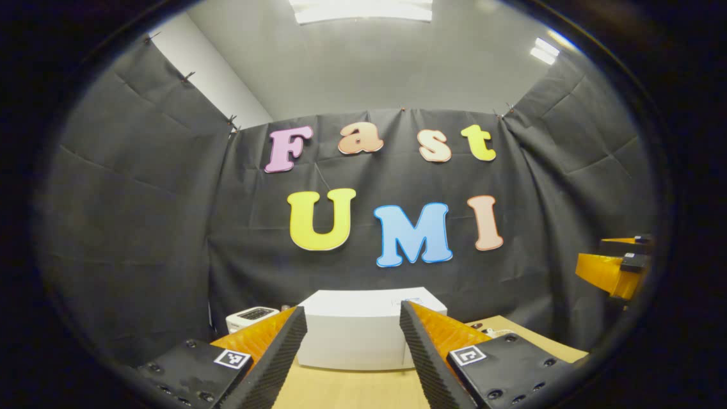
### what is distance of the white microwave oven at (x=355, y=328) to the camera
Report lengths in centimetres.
About 45.3 centimetres

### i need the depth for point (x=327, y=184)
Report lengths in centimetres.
About 104.4 centimetres

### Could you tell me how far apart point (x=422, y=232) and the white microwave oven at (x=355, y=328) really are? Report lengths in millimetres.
About 602 millimetres

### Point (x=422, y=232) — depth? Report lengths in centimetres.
About 92.8 centimetres

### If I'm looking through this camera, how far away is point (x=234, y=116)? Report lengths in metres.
About 1.315 metres

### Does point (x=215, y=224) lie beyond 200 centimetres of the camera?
No

